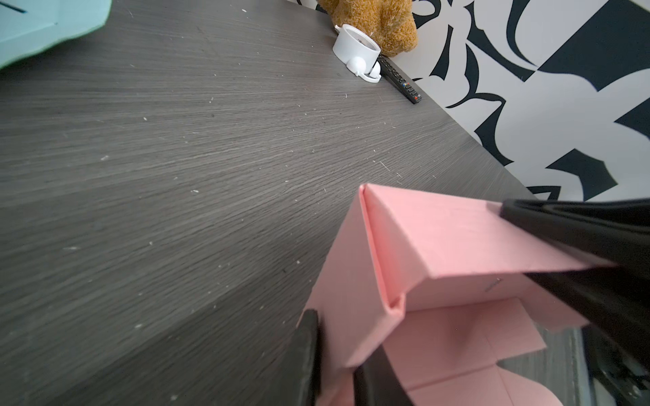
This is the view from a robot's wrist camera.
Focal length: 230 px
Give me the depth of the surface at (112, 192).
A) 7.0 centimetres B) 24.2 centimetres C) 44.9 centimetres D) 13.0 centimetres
D) 13.0 centimetres

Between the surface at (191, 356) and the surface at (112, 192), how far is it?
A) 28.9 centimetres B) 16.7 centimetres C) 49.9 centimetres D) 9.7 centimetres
D) 9.7 centimetres

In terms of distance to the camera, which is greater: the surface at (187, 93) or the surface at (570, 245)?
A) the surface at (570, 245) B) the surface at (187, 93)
B) the surface at (187, 93)

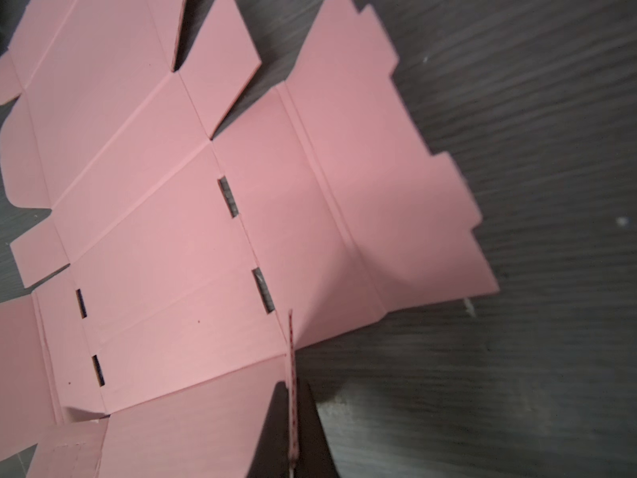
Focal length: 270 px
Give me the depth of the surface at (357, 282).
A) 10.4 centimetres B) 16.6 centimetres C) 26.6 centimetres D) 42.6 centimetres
A) 10.4 centimetres

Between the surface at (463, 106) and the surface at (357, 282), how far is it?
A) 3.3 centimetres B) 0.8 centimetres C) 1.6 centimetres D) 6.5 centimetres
D) 6.5 centimetres

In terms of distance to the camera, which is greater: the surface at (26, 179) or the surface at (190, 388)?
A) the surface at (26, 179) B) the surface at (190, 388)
A) the surface at (26, 179)

